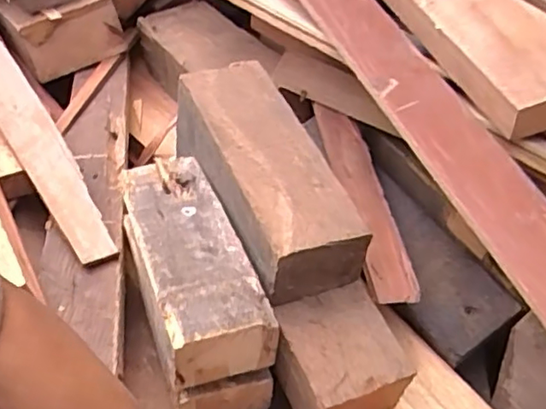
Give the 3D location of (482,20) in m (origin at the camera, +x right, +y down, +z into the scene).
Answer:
(0.175, -0.152, 0.522)

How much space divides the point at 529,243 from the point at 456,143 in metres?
0.09

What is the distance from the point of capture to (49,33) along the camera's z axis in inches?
27.97

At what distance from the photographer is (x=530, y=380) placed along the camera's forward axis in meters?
0.47

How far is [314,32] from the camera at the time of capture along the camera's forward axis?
1.868 feet

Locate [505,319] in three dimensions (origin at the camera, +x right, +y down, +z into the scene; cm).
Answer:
(19.6, 9.8, 51.0)

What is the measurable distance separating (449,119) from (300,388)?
0.769 feet

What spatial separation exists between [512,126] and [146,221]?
287 millimetres

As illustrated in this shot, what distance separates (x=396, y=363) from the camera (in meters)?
0.43

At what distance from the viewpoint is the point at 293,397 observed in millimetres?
450

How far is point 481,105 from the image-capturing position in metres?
0.49

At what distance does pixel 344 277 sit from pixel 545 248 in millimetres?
143

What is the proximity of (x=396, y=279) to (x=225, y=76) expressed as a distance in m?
0.24

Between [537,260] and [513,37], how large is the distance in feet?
0.63

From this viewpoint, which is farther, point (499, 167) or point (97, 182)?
point (97, 182)

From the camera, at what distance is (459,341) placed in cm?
50.0

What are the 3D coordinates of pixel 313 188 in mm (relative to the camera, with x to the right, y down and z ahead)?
(30, -12, 462)

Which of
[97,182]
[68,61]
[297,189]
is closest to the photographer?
[297,189]

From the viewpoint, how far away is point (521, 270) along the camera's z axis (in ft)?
1.31

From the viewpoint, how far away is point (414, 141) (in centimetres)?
46.6

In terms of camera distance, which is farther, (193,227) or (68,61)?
(68,61)

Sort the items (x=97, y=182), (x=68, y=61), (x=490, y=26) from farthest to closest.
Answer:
(x=68, y=61) → (x=97, y=182) → (x=490, y=26)
